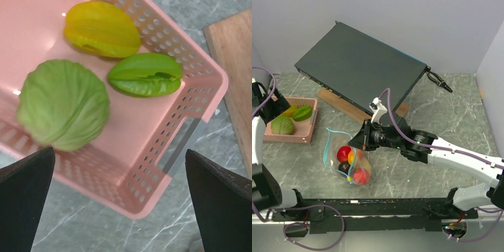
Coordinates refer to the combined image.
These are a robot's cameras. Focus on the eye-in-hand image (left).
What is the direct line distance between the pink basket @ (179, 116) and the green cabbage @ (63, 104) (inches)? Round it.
approx. 7 in

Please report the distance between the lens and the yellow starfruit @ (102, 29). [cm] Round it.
approx. 25 cm

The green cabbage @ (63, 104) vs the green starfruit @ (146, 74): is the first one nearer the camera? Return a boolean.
true

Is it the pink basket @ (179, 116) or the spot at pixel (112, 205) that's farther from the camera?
the pink basket @ (179, 116)

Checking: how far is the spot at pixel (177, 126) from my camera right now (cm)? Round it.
approx. 30 cm

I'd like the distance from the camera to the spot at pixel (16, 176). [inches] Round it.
approx. 4 in

